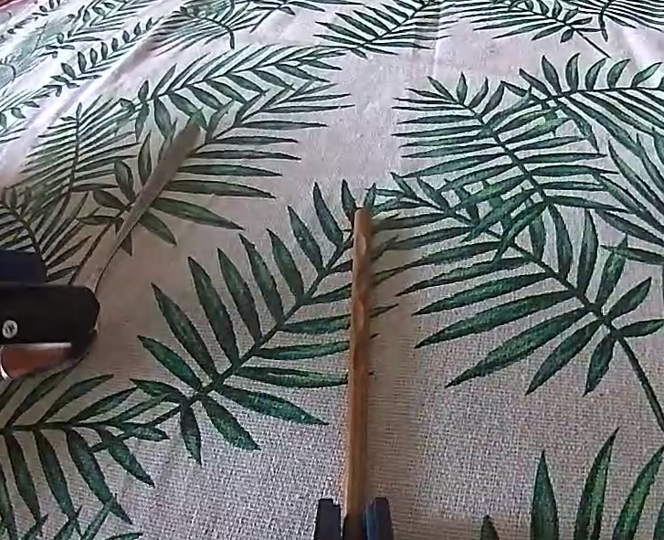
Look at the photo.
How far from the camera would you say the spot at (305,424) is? ~14.2 cm
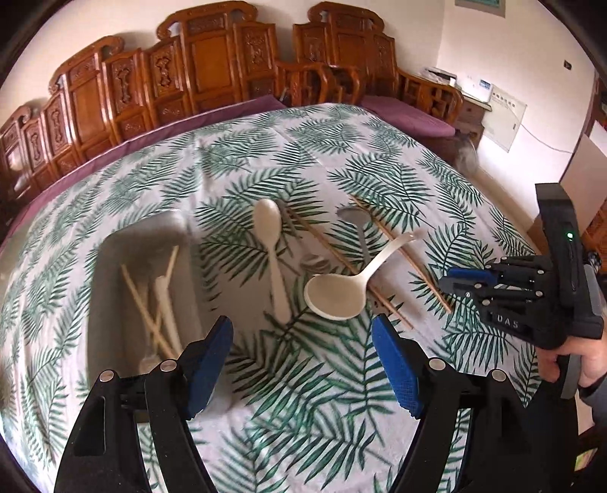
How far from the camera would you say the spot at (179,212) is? ~22.1 cm
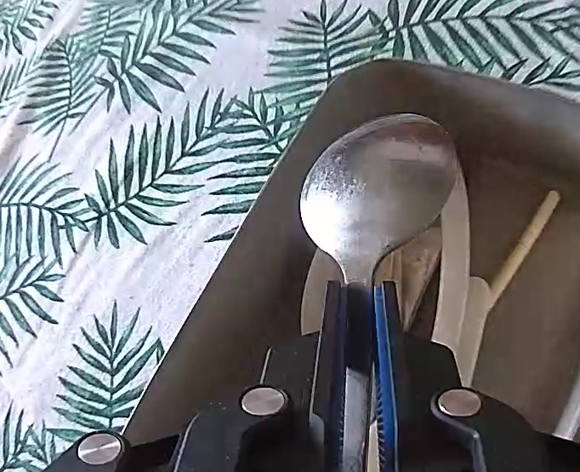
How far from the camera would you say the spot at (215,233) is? ~24.8 cm
